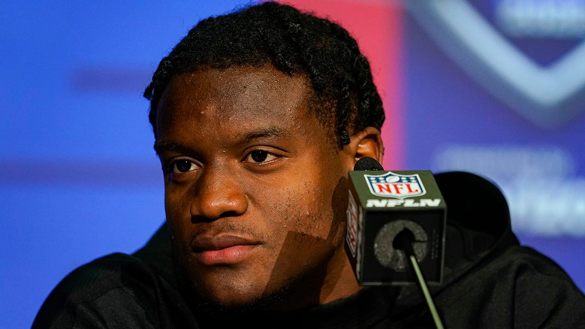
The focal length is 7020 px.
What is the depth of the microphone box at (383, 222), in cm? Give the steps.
Edge pixels: (371, 158), (371, 285)
Physical span ≈ 9.2 cm
Apparent span = 285 - 158 = 127 px
Depth = focal length × physical span / apparent span = 7020 × 9.2 / 127 = 508.5 cm
